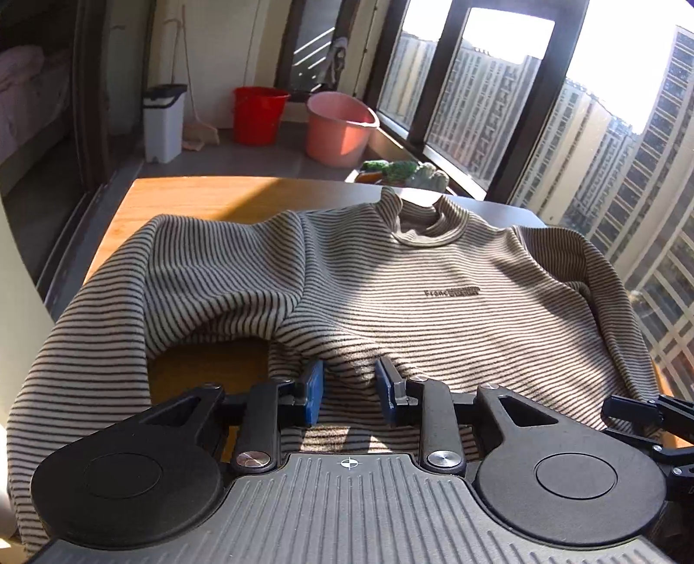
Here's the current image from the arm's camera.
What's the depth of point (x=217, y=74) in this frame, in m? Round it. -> Approximately 1.54 metres.
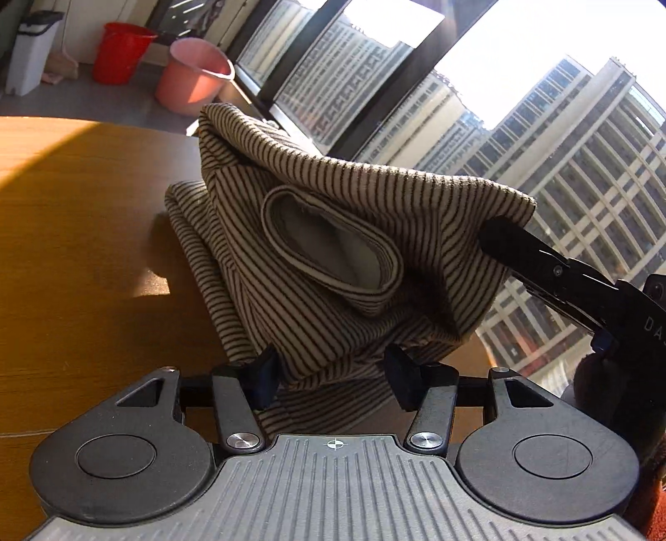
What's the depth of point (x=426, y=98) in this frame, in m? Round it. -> Approximately 0.99 metres.
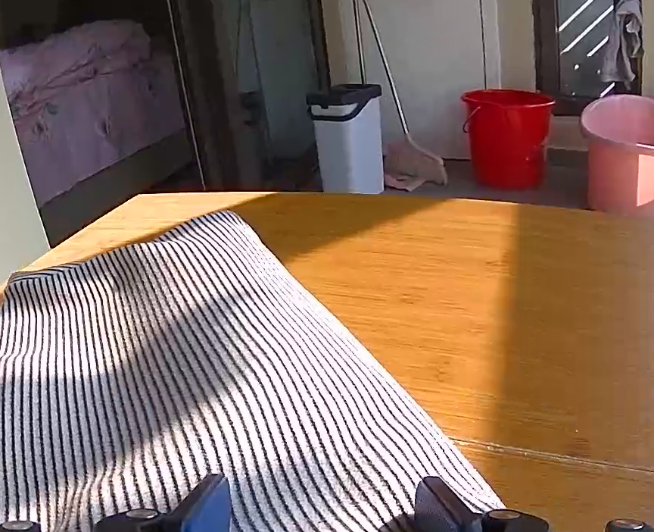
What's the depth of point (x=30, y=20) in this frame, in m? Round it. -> Approximately 1.46 metres.
